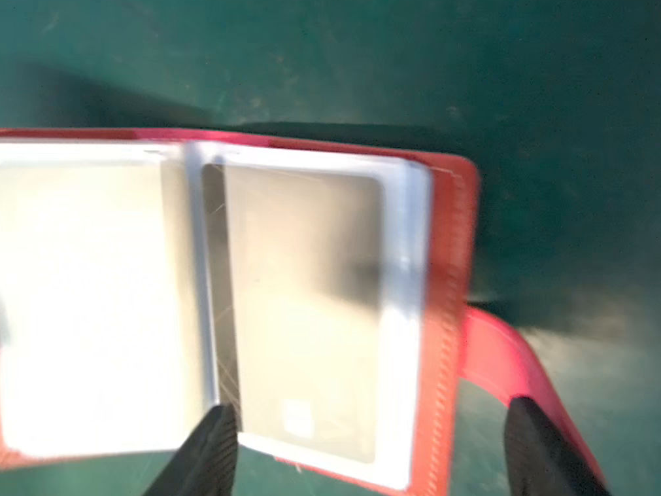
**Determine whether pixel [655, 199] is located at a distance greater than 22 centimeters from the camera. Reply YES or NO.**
NO

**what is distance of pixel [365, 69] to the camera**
11 centimeters

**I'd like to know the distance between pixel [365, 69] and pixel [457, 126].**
3 centimeters

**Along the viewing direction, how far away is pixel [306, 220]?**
12 centimeters

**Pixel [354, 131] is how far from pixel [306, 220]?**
3 centimeters

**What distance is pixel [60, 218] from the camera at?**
13 centimeters

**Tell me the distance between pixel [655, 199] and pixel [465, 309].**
5 centimeters

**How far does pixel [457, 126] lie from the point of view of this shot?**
11 centimeters

